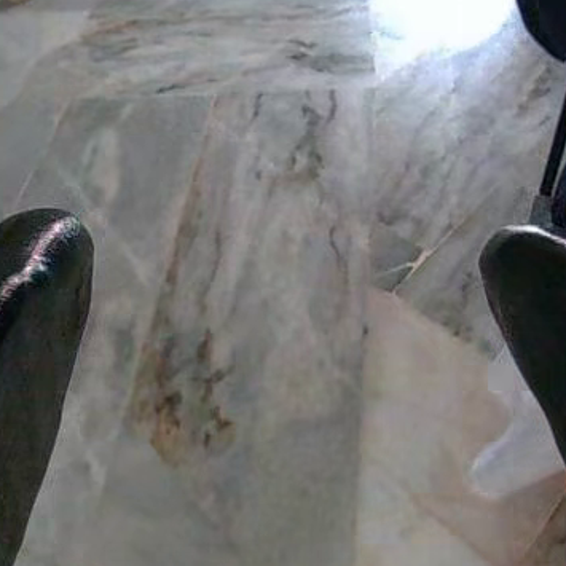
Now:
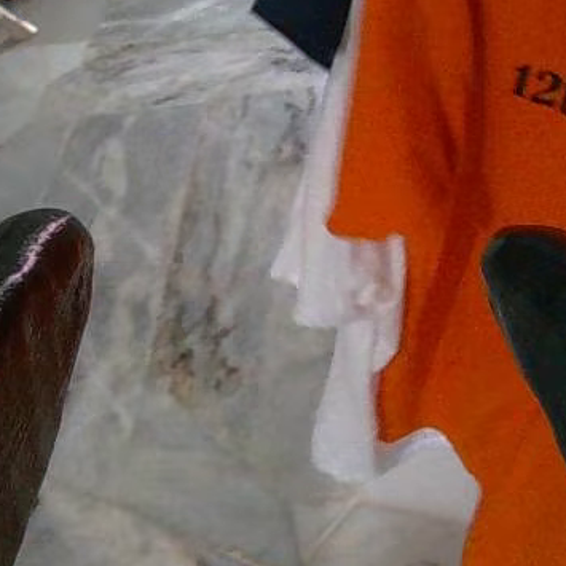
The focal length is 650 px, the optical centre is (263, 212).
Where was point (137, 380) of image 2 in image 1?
[115, 423]
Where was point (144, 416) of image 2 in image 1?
[118, 471]
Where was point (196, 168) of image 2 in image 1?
[199, 173]
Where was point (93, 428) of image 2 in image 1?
[59, 478]
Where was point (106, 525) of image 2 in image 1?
out of view
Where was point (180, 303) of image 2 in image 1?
[170, 334]
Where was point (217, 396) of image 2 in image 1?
[205, 453]
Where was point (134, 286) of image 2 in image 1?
[119, 308]
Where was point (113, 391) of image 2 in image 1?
[86, 434]
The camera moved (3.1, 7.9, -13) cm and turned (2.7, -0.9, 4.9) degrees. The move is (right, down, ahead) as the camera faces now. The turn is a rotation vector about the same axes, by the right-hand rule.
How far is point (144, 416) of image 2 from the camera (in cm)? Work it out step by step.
Same point in image 1: (118, 471)
Lens distortion: small
Corrected for the turn = (118, 471) rotated by (-2.7, 0.9, -4.9) degrees = (150, 518)
Parallax in y = 518 − 416 = 102 px
Pixels from centre = 518 − 212 = 306 px
Depth = (focal length × move down − pixels from centre × move ahead) / parallax = (650 × 7.9 − 306 × (-13)) / 102 = (5135 − (-3978)) / 102 = 9113 / 102 = 89.3 cm
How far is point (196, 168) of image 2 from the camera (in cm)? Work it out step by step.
Same point in image 1: (199, 173)
Lens distortion: small
Corrected for the turn = (199, 173) rotated by (-2.7, 0.9, -4.9) degrees = (208, 209)
Parallax in y = 209 − 168 = 41 px
Pixels from centre = 209 − 212 = -3 px
Depth = (focal length × move down − pixels from centre × move ahead) / parallax = (650 × 7.9 − (-3) × (-13)) / 41 = (5135 − 39) / 41 = 5096 / 41 = 124.3 cm
